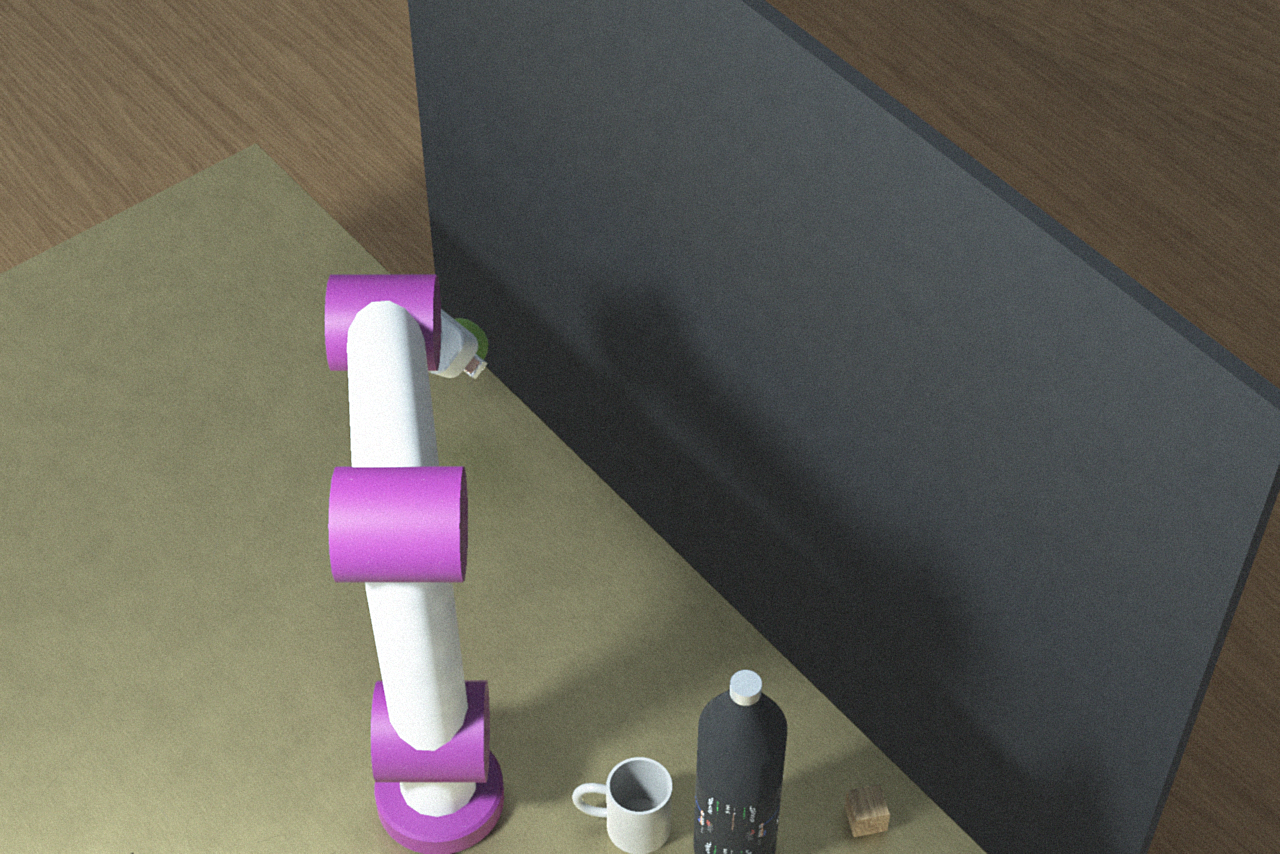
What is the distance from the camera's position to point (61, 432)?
2.701 meters

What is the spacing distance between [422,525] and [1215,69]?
2830mm

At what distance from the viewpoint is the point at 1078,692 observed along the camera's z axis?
256.3cm

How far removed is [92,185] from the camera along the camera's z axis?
4.300m

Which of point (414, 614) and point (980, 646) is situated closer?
point (414, 614)

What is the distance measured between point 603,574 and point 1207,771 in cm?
134.7

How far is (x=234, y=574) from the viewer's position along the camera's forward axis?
2564mm

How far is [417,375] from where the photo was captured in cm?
217.4

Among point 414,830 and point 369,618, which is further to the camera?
point 369,618

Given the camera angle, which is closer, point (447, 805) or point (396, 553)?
point (396, 553)

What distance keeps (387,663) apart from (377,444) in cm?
22.3

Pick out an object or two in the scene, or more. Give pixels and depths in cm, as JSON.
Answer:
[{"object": "bottle", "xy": [739, 770], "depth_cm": 213.9}]

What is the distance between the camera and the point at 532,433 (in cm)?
270.2

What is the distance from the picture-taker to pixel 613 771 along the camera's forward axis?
7.545 ft

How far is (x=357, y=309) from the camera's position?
2309mm

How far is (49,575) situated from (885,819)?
100.6cm

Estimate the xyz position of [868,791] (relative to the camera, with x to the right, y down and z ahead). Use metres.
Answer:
(0.243, 0.387, 2.338)

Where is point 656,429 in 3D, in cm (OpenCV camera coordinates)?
(2.3, 0.4, 312.6)
